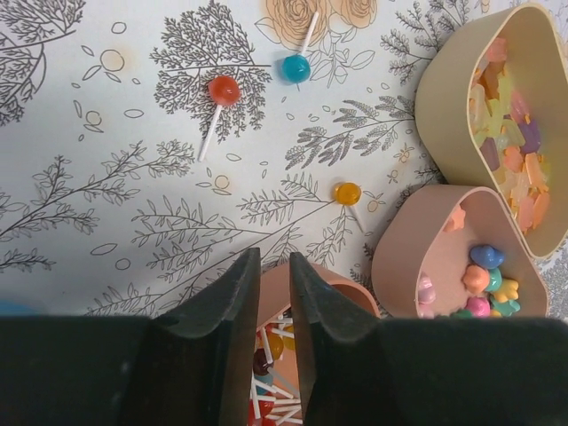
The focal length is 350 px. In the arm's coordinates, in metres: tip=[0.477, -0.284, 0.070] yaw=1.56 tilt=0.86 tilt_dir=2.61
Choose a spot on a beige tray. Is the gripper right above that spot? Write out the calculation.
Beige tray: at (527, 27)
Going straight down, the gripper lands at: (231, 237)
Offset right in the picture ≈ 0.190 m
Offset up in the picture ≈ 0.129 m
Picture right, in the arm's axes = (cos(yaw), sin(yaw)) = (cos(1.56), sin(1.56)) = (0.011, 1.000)
Picture up, in the arm's axes = (-sin(yaw), cos(yaw)) = (-1.000, 0.011)
Move = offset right * picture right + offset up * picture up = 0.190 * (0.011, 1.000) + 0.129 * (-1.000, 0.011) = (-0.127, 0.191) m
Target = tip + move = (0.477, -0.284) + (-0.127, 0.191) = (0.350, -0.093) m
Distance to move = sqrt((-0.127)^2 + 0.191^2) = 0.229 m
Lined up (within 0.02 m)? 0.229 >= 0.02, so no
